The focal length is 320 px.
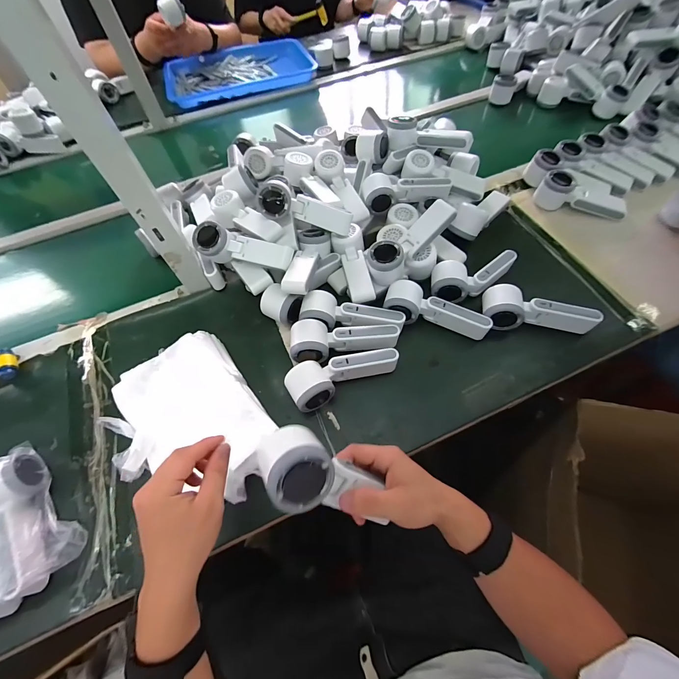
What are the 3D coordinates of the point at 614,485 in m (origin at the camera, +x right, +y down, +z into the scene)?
(0.625, 0.332, 0.728)

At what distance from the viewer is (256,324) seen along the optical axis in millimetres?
568

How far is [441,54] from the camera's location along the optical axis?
1.081m

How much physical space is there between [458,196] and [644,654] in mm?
675

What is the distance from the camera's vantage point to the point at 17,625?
0.371 m

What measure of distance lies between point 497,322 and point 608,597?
3.211ft

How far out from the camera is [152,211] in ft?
1.498

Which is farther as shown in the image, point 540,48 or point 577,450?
point 540,48

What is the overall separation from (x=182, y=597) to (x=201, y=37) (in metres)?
1.466

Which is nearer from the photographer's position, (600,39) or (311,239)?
(311,239)

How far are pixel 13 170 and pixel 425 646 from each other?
1421 mm

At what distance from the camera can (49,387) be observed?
51.7 cm

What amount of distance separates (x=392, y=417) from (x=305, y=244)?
328 mm

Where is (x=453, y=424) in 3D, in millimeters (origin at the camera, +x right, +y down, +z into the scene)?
(163, 121, 458)

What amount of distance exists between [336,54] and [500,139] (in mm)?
612

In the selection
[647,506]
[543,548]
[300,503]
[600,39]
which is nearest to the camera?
[300,503]

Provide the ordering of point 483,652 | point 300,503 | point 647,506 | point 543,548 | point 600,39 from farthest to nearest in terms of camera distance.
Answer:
point 600,39 → point 647,506 → point 543,548 → point 483,652 → point 300,503

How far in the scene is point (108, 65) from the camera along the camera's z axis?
3.674ft

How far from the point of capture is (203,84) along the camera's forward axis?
3.460 feet

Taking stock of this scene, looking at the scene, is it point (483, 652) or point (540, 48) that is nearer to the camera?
point (483, 652)

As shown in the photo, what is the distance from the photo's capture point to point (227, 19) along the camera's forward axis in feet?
3.961

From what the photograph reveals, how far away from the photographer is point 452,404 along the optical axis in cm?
47.3

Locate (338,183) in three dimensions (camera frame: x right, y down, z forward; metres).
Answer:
(-0.001, -0.303, 0.622)
